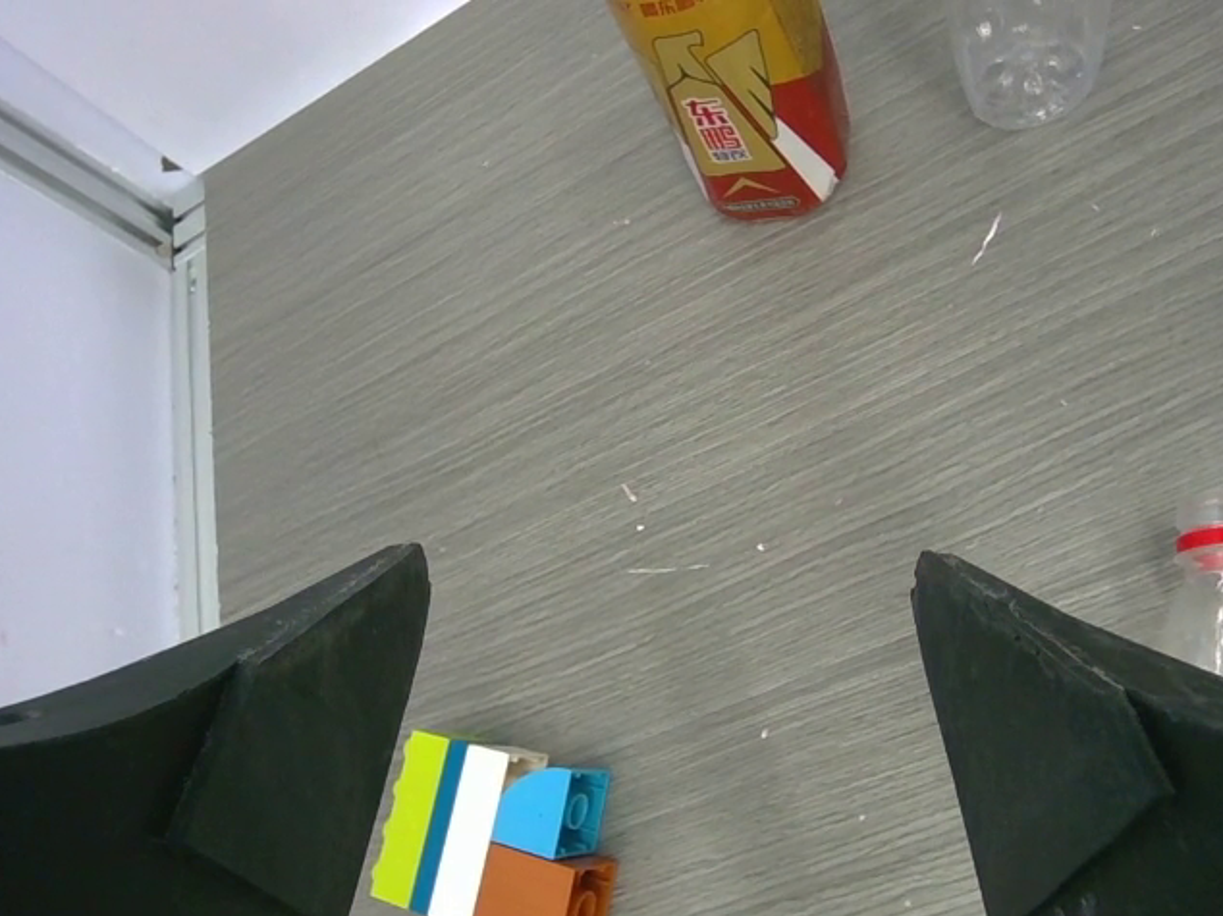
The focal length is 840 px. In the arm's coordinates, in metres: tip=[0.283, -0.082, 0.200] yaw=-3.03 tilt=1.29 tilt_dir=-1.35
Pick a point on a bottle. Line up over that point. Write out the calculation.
Bottle: at (1027, 39)
Spot straight below the gripper: (858, 696)
Gap right in the image ≈ 0.103 m
Gap up in the image ≈ 0.277 m
Image right, in the arm's axes = (cos(yaw), sin(yaw)) = (cos(-3.03), sin(-3.03)) = (-0.994, -0.111)
Image up, in the arm's axes = (-sin(yaw), cos(yaw)) = (0.111, -0.994)
Move = gap right * image right + gap up * image up = 0.103 * (-0.994, -0.111) + 0.277 * (0.111, -0.994) = (-0.072, -0.287) m
Target = tip + move = (0.283, -0.082) + (-0.072, -0.287) = (0.211, -0.369) m
Distance to move = sqrt((-0.072)^2 + (-0.287)^2) = 0.296 m
Lined up already (within 0.02 m)? 0.296 >= 0.02, so no
